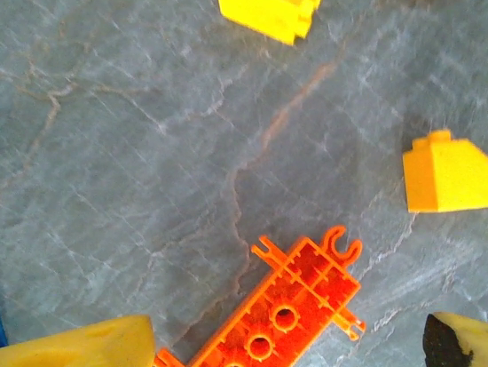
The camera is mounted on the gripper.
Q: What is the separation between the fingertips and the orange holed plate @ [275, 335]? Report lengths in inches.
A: About 2.6 in
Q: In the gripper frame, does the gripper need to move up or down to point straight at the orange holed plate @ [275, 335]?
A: Down
